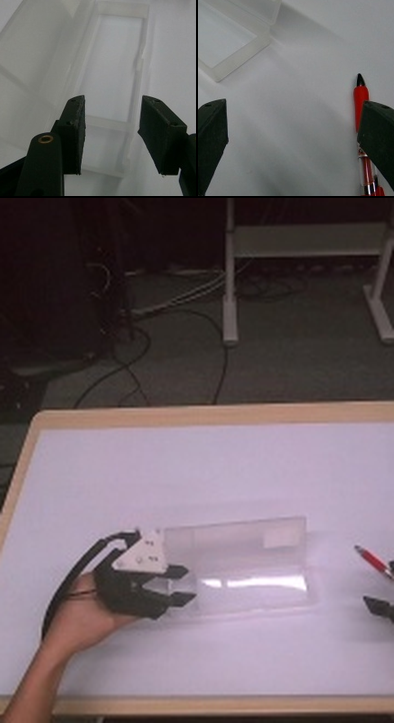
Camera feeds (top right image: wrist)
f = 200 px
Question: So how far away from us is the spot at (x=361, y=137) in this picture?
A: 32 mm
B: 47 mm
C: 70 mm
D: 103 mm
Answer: D

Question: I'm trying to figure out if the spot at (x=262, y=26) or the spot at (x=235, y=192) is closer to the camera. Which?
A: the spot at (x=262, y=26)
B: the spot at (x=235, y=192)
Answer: B

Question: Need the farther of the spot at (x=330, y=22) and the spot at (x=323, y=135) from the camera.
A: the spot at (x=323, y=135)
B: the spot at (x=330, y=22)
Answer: B

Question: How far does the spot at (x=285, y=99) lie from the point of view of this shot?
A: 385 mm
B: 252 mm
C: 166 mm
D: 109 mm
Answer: C

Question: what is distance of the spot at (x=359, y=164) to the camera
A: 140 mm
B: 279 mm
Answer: A

